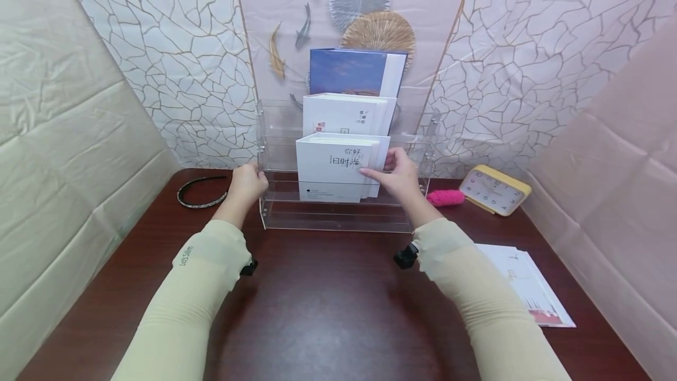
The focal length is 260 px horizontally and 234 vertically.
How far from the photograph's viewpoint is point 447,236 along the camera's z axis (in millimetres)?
375

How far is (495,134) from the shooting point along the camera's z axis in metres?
0.643

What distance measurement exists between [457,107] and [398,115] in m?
0.136

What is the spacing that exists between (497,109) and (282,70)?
0.500m

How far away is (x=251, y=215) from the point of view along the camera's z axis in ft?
2.057

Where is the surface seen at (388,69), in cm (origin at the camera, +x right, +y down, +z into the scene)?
(10.0, -23.8, 45.7)

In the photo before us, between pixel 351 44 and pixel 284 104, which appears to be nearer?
pixel 351 44

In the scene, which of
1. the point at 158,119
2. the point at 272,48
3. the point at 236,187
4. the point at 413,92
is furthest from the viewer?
the point at 158,119

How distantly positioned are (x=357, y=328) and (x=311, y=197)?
30.1 cm

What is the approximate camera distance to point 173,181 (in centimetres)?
71.0

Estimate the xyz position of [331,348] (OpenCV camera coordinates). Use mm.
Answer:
(-2, 297, 433)

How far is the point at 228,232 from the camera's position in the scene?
39.5cm

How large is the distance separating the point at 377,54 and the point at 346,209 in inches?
15.58

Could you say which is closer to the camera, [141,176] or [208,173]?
[141,176]

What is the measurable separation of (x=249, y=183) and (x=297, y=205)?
0.757 feet

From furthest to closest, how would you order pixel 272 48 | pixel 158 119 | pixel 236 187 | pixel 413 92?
pixel 158 119 > pixel 413 92 > pixel 272 48 > pixel 236 187

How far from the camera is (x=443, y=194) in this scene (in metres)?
0.678

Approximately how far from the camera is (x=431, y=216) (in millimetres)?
417

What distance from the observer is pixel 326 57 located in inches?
16.97

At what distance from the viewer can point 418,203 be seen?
42.3 centimetres

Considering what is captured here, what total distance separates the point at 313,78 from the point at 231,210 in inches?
11.49

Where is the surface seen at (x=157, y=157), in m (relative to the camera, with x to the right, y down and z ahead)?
(-0.462, -0.095, 0.672)
